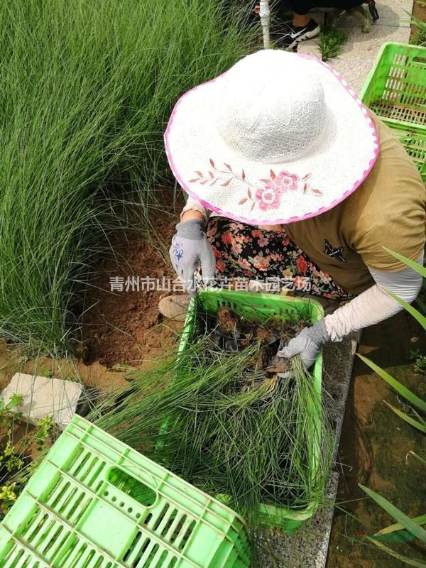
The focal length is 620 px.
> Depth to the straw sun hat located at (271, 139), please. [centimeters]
104.6 cm
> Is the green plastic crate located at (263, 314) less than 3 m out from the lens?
yes
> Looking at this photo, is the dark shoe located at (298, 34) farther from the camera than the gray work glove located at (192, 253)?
yes
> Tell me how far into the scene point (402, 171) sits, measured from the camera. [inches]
45.0 in
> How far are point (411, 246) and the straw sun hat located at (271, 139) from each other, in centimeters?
32.5 cm
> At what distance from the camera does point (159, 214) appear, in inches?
68.7 in
